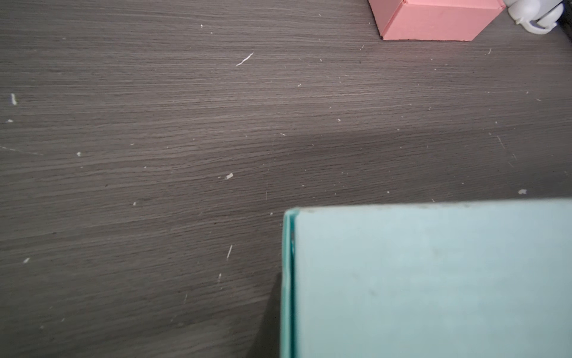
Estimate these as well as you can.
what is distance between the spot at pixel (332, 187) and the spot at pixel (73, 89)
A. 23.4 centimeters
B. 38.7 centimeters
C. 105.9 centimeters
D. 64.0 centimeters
A. 23.4 centimeters
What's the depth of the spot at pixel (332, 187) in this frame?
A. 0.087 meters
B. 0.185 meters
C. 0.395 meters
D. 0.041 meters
B. 0.185 meters
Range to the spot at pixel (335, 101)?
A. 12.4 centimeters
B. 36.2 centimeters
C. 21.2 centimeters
C. 21.2 centimeters
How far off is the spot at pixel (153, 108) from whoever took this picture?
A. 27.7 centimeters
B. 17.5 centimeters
B. 17.5 centimeters
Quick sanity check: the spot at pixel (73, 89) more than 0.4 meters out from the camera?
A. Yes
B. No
B. No
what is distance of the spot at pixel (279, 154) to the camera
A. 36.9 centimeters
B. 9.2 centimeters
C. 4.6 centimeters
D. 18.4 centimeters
D. 18.4 centimeters
